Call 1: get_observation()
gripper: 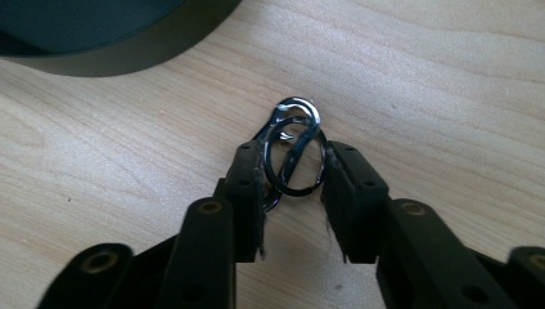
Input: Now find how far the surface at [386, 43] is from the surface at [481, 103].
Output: approximately 0.046 meters
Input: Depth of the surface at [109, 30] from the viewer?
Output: approximately 0.108 meters
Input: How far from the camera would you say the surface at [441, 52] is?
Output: approximately 0.111 meters
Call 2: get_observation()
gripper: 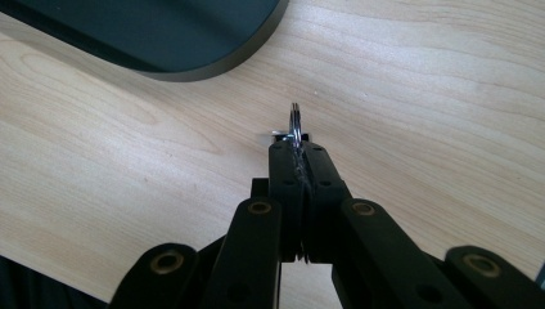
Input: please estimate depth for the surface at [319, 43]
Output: approximately 0.182 meters
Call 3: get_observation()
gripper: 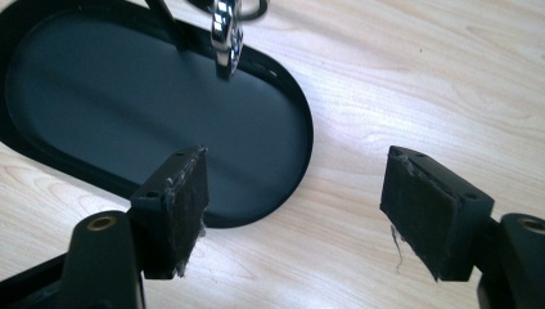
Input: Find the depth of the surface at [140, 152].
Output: approximately 0.255 meters
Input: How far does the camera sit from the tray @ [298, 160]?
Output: approximately 0.254 meters
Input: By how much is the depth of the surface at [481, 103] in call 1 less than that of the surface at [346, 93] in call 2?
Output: 0.071 meters
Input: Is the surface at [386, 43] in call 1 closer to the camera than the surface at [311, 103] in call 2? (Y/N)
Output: Y
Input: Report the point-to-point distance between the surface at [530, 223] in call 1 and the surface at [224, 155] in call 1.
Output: approximately 0.130 meters
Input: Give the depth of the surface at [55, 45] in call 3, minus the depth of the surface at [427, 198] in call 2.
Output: 0.079 meters
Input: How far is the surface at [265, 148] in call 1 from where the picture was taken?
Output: approximately 0.096 meters
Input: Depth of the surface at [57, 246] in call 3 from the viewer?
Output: approximately 0.247 meters
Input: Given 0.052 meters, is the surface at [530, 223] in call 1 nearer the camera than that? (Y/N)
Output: N
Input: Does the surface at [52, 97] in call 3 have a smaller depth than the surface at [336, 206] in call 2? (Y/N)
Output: N
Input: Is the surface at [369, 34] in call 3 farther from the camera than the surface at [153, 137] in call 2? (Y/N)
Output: Y
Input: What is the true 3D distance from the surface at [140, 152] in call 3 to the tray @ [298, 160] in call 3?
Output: approximately 0.144 meters
